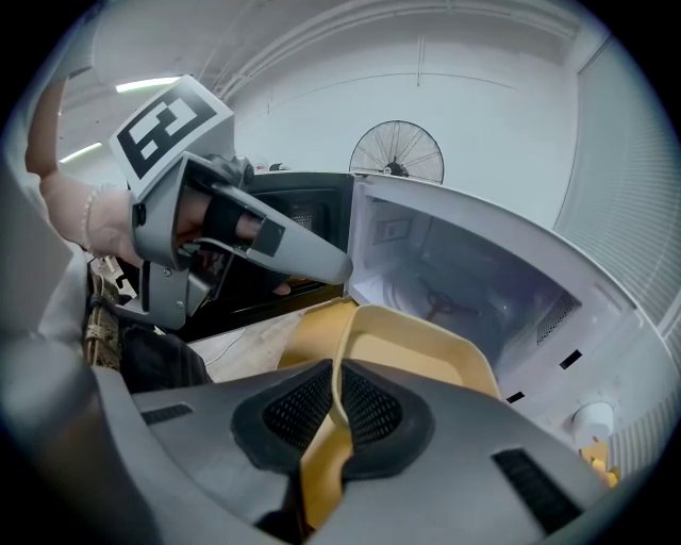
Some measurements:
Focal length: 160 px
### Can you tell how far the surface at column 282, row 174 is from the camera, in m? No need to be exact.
0.17 meters or so.

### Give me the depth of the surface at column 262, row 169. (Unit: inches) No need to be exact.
About 95 inches.

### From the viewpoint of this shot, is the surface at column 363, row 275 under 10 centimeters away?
no

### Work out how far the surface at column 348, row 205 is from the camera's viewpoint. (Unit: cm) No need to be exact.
About 23 centimeters from the camera.

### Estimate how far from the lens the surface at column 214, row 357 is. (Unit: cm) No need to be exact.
I'd estimate 94 centimeters.

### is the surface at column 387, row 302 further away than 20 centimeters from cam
yes

